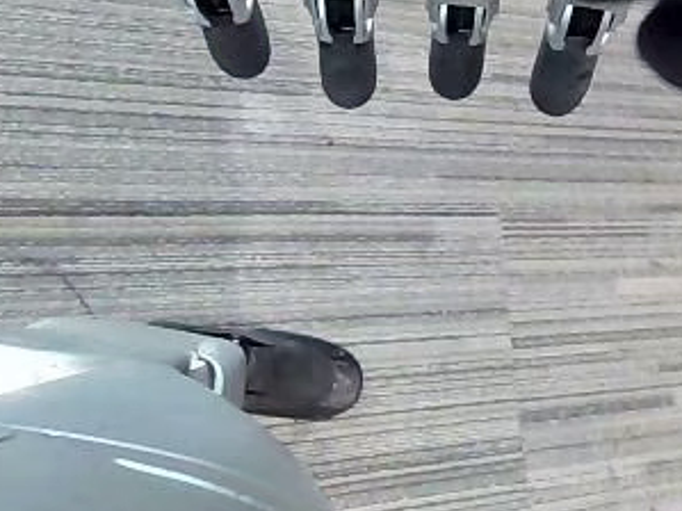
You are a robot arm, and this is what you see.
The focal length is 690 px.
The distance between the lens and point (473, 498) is 624 millimetres.
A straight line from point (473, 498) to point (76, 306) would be 362 millimetres long.
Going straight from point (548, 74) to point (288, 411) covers 439 millimetres.
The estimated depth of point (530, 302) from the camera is 657 millimetres.
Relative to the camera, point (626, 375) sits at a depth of 669 millimetres.
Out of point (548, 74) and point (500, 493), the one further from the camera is point (500, 493).
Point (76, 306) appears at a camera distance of 582 millimetres.
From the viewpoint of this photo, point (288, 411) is 572 millimetres away.
